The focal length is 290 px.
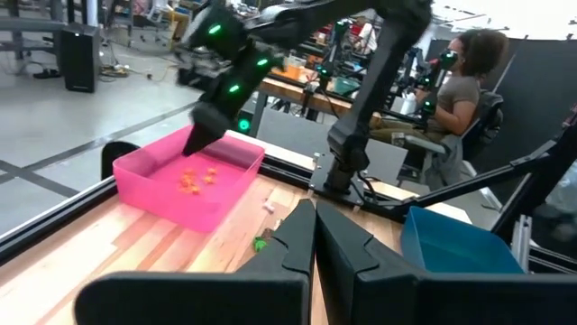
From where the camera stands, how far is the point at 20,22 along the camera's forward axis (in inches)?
108.08

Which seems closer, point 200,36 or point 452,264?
point 200,36

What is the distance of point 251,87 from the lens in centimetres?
45.3

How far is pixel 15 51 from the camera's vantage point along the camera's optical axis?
297.3 cm

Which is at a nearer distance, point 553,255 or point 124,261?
point 124,261

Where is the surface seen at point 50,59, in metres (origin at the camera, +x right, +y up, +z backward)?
(-2.748, 1.208, -3.304)

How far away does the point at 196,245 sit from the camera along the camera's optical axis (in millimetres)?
441

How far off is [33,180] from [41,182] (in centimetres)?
5.4

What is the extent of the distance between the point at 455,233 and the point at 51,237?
686 millimetres

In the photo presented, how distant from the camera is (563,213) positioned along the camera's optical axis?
2.191m

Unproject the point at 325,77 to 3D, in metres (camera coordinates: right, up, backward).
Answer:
(0.202, 0.511, -1.705)

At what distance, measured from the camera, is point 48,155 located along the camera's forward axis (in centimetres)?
192.1

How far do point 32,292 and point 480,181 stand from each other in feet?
2.355

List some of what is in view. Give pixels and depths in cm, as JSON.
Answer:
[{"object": "table", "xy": [293, 88], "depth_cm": 166.8}]

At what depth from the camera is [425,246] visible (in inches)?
23.49

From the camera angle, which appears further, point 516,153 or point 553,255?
point 516,153

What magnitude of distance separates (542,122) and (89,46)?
4435mm

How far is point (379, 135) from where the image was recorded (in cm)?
182.2
